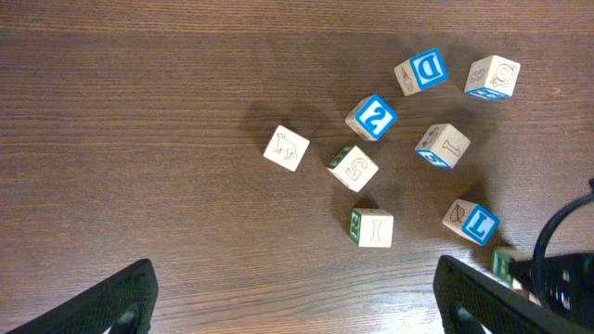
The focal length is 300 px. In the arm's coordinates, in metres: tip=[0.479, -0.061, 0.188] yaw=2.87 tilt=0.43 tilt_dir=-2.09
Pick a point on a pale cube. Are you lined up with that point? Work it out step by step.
Pale cube: pixel (288, 145)
Spot straight below the gripper: (273, 194)
Error right in the picture ≈ 0.011 m
Error up in the picture ≈ 0.047 m
Picture right, in the arm's axes = (cos(yaw), sin(yaw)) = (cos(2.87), sin(2.87)) = (-0.963, 0.268)
Picture up, in the arm's axes = (-sin(yaw), cos(yaw)) = (-0.268, -0.963)
Move = error right × picture right + error up × picture up = 0.011 × (-0.963, 0.268) + 0.047 × (-0.268, -0.963) = (-0.023, -0.042) m
Target = tip + move = (0.479, -0.061) + (-0.023, -0.042) = (0.456, -0.103) m
Length of the move = √((-0.023)² + (-0.042)²) = 0.048 m
Lined up (within 0.02 m)? 0.048 ≥ 0.02, so no
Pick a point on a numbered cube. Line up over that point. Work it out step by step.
Numbered cube: pixel (354, 168)
Spot straight below the gripper: (273, 194)
Error right in the picture ≈ 0.070 m
Error up in the picture ≈ 0.028 m
Picture right, in the arm's axes = (cos(yaw), sin(yaw)) = (cos(2.87), sin(2.87)) = (-0.963, 0.268)
Picture up, in the arm's axes = (-sin(yaw), cos(yaw)) = (-0.268, -0.963)
Move = error right × picture right + error up × picture up = 0.070 × (-0.963, 0.268) + 0.028 × (-0.268, -0.963) = (-0.075, -0.008) m
Target = tip + move = (0.479, -0.061) + (-0.075, -0.008) = (0.404, -0.069) m
Length of the move = √((-0.075)² + (-0.008)²) = 0.075 m
Already lined up (within 0.02 m)? 0.075 ≥ 0.02, so no
